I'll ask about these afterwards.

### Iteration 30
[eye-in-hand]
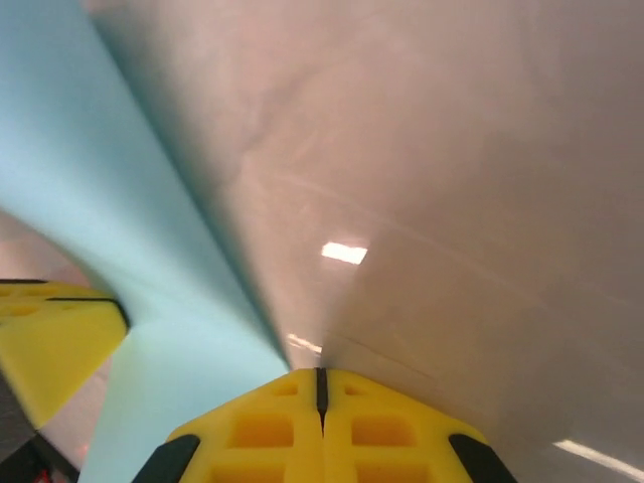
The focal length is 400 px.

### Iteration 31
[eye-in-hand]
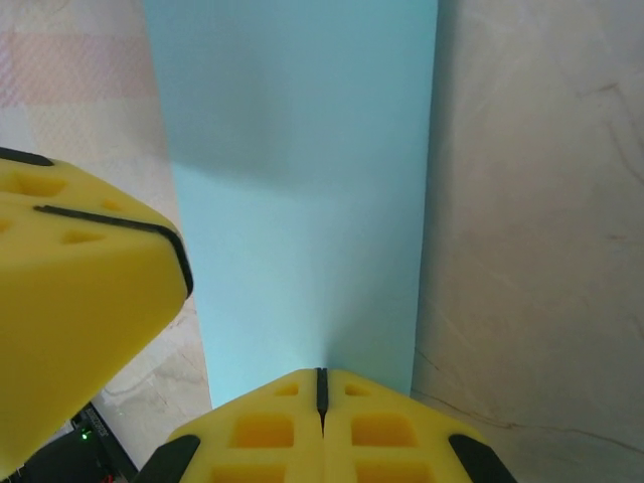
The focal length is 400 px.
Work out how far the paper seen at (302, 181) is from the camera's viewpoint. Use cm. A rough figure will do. It's 9 cm away.
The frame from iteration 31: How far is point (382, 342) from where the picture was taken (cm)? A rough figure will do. Approximately 9 cm.
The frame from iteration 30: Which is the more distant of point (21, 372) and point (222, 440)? My answer is point (21, 372).
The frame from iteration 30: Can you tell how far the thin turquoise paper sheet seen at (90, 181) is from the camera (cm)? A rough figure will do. Estimated at 11 cm.
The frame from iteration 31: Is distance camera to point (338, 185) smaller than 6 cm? No.
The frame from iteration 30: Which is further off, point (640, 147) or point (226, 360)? Point (226, 360) is farther.
